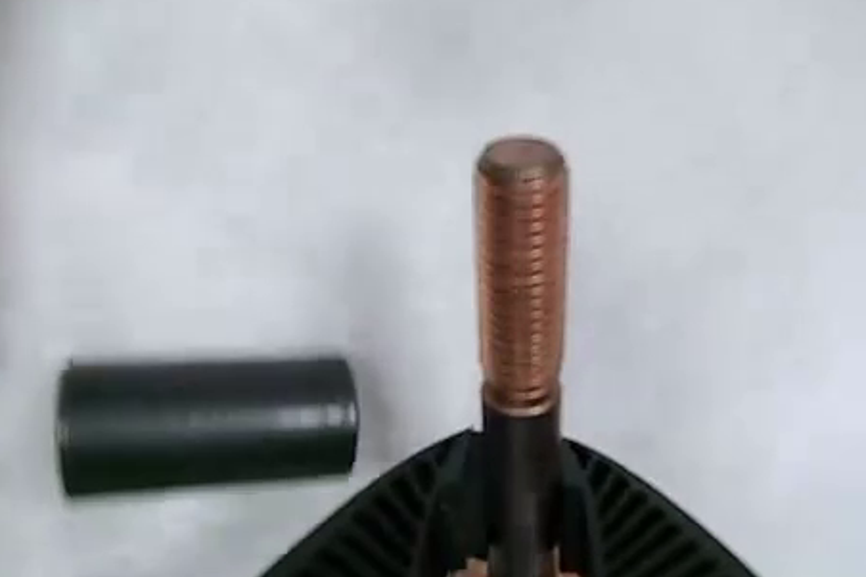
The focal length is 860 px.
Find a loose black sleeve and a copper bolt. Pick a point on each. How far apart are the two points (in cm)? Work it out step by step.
Loose black sleeve: at (209, 422), depth ≈ 11.3 cm
Copper bolt: at (522, 273), depth ≈ 9.8 cm
Offset across the image ≈ 4.5 cm
Depth offset = 11.3 - 9.8 = 1.5 cm
Distance = sqrt(offset across the image^2 + depth offset^2) = sqrt(4.5^2 + 1.5^2) = 4.7 cm
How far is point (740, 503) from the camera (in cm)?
17.7
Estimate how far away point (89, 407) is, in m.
0.109
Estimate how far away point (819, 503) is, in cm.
18.6
